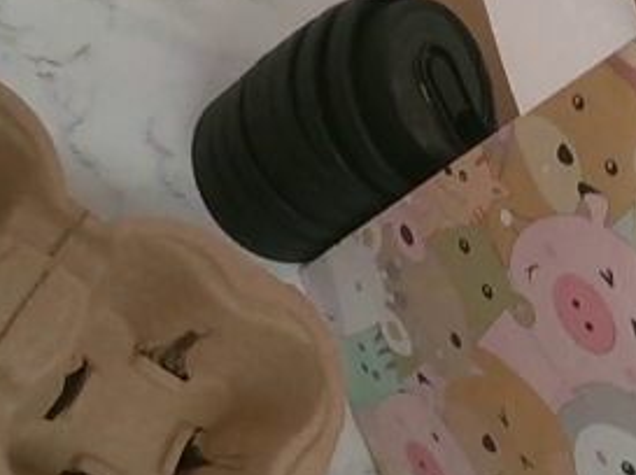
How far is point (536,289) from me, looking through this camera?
Approx. 29.6 cm.
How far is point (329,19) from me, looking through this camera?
Approx. 34.6 cm.
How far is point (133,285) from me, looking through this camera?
Approx. 29.6 cm.
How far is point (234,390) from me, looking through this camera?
Approx. 32.3 cm.
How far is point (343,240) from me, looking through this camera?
Approx. 38.4 cm.
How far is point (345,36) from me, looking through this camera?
Approx. 33.8 cm.
